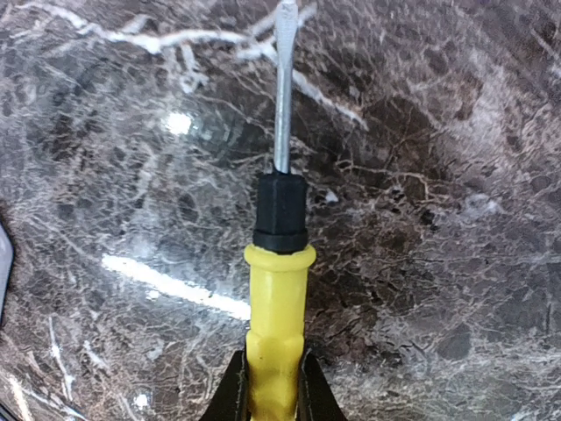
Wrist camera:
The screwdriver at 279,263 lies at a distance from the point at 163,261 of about 0.061 metres.
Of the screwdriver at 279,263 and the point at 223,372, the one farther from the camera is the point at 223,372.
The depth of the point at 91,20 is 0.107 metres.
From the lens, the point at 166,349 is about 0.120 metres away.
